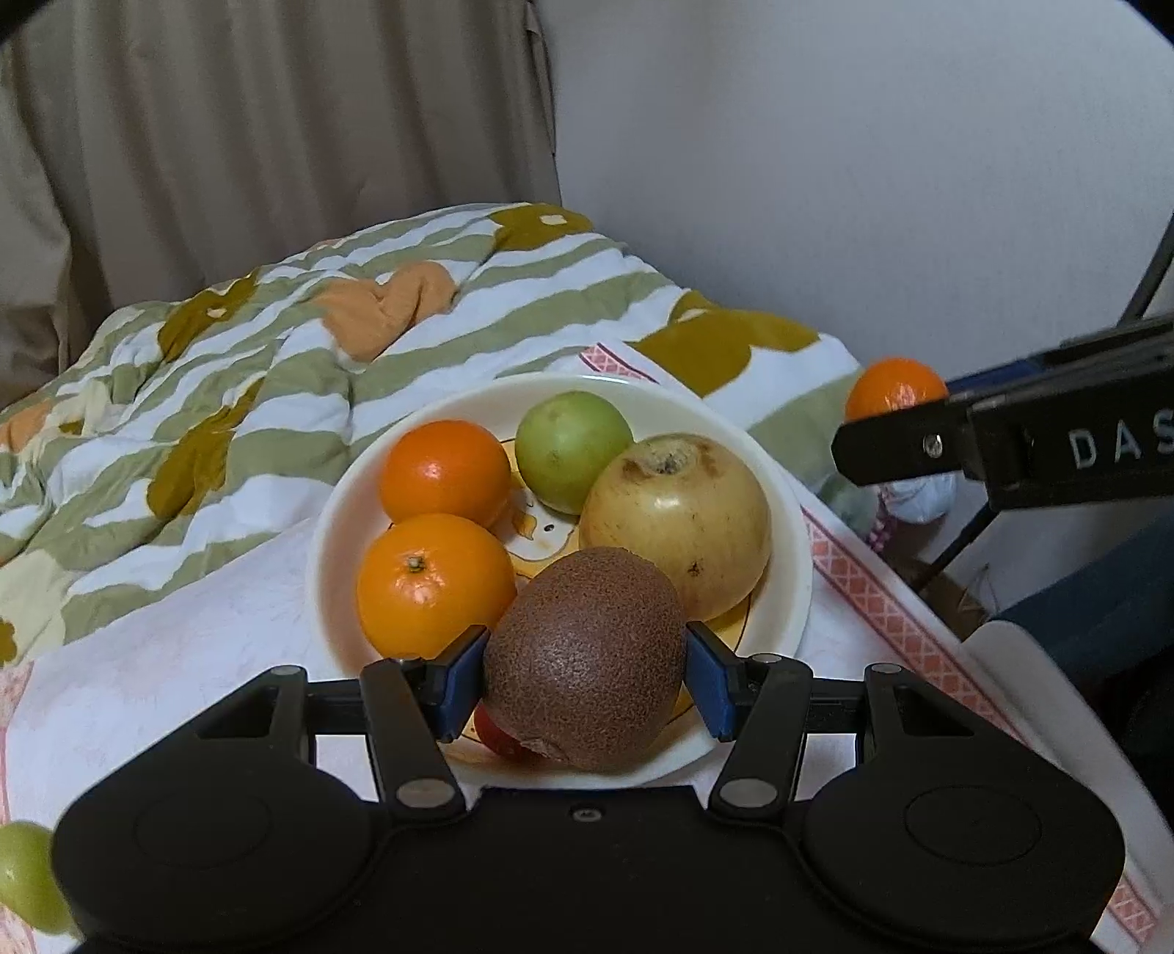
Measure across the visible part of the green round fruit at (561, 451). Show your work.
Physical size ≈ 5.0 cm
Opposite edges: (532, 492), (602, 397)
Apparent size = sqrt((602 - 532)^2 + (492 - 397)^2) = 118 px
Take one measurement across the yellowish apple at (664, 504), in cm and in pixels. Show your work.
Physical size ≈ 6.9 cm
Opposite edges: (608, 466), (763, 572)
Apparent size = sqrt((763 - 608)^2 + (572 - 466)^2) = 188 px
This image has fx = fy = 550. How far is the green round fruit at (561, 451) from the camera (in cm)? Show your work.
Depth = focal length * physical size / apparent size = 550 * 5.0 / 118 = 23.3 cm
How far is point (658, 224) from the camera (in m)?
0.935
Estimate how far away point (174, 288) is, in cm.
91.2
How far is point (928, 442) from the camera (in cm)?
11.2
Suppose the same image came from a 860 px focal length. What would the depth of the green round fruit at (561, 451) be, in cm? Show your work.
Depth = focal length * physical size / apparent size = 860 * 5.0 / 118 = 36.4 cm
